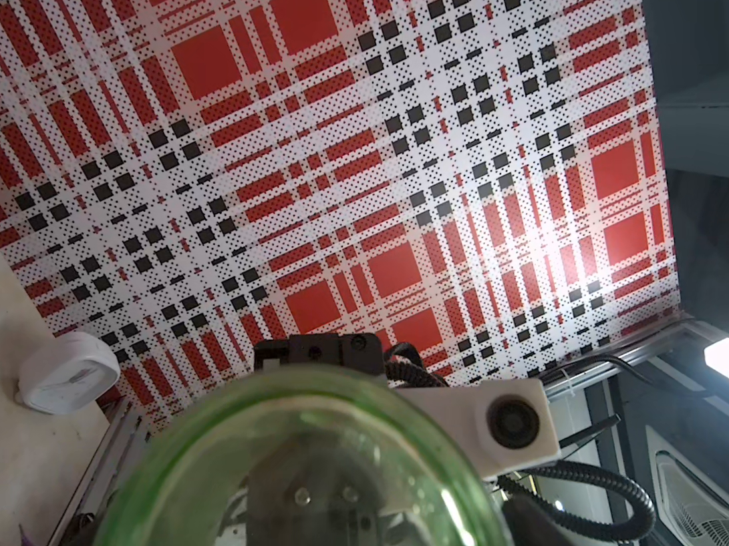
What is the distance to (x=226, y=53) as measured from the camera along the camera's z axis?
0.57 metres

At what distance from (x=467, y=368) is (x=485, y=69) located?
44.6cm

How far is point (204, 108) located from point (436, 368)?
53.2 cm

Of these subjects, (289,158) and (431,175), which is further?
(431,175)

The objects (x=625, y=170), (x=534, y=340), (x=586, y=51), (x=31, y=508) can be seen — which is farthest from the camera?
(x=534, y=340)

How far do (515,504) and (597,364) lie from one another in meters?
0.83

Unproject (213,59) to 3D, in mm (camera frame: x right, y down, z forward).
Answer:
(-201, -264, 572)

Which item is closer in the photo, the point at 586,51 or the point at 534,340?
the point at 586,51

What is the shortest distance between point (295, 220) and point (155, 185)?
20.3 centimetres

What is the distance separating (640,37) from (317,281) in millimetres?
567

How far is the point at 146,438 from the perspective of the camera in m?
0.70

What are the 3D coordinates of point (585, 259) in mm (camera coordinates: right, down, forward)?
(355, -21, 779)

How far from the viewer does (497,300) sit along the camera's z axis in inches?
30.26

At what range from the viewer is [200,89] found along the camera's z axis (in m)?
0.58

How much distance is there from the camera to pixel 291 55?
0.59 m

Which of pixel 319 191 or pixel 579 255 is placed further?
pixel 579 255

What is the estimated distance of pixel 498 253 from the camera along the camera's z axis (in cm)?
74.2

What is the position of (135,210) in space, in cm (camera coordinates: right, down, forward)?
(-32.7, -8.3, 60.8)

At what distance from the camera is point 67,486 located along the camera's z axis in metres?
0.50

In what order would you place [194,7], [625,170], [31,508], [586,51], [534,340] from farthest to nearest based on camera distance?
1. [534,340]
2. [625,170]
3. [586,51]
4. [194,7]
5. [31,508]

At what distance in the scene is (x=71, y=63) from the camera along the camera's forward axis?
21.24 inches

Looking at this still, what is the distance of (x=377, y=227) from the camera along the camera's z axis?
0.69 m

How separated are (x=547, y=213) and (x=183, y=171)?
55.5 cm
